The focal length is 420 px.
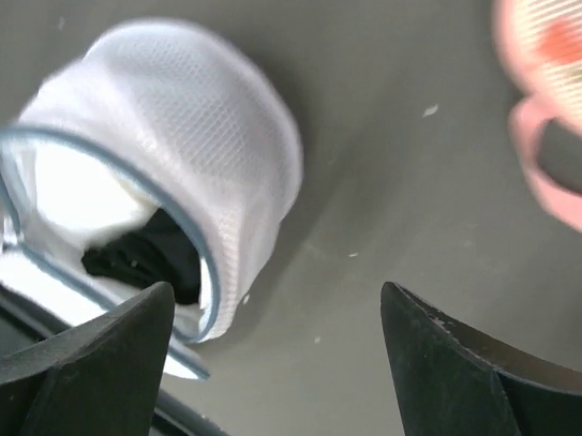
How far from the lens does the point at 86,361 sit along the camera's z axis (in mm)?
80

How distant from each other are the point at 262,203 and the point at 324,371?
15.9 cm

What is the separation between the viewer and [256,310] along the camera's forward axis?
0.32 metres

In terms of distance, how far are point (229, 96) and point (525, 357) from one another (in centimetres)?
18.1

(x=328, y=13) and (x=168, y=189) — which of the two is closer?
(x=168, y=189)

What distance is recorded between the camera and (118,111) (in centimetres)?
18.1

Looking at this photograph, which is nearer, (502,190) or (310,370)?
(502,190)

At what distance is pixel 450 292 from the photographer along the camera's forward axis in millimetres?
284

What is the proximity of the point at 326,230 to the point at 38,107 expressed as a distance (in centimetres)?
18.6

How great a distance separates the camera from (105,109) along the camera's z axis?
0.18m

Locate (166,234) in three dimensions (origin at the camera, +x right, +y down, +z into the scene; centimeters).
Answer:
(-6.4, 0.8, 21.6)

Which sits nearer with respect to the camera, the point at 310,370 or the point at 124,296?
the point at 124,296

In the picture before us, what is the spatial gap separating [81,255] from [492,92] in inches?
10.13

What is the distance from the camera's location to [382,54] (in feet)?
0.88

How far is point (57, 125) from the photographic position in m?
0.17

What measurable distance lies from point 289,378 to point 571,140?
0.25m

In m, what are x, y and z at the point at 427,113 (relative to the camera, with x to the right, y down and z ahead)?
(0.086, -0.066, 0.267)

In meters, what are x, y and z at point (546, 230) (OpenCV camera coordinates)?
(0.160, 0.008, 0.263)

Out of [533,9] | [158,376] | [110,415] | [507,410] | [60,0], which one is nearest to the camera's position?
[507,410]

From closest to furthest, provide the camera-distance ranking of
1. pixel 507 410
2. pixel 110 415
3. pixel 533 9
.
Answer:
1. pixel 507 410
2. pixel 110 415
3. pixel 533 9

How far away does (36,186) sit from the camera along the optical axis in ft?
0.69

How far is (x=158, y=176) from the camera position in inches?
6.87

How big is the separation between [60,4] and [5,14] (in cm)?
5.1
